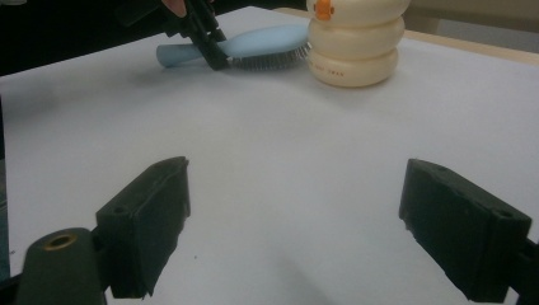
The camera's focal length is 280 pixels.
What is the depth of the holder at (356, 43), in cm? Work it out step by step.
True size ≈ 9.2 cm
Edges: (309, 43), (398, 43)
Size in the image = 398 − 309 = 89 px
Depth = focal length × true size / size in the image = 280 × 9.2 / 89 = 28.9 cm
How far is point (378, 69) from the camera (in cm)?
29.5
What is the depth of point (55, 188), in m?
0.230
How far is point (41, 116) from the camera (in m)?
0.326
